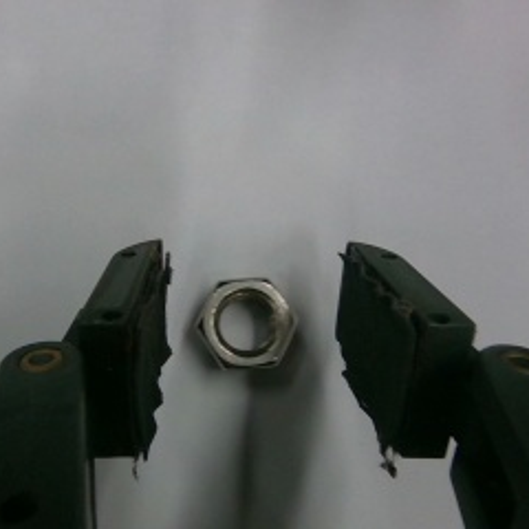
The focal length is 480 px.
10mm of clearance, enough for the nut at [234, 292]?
no
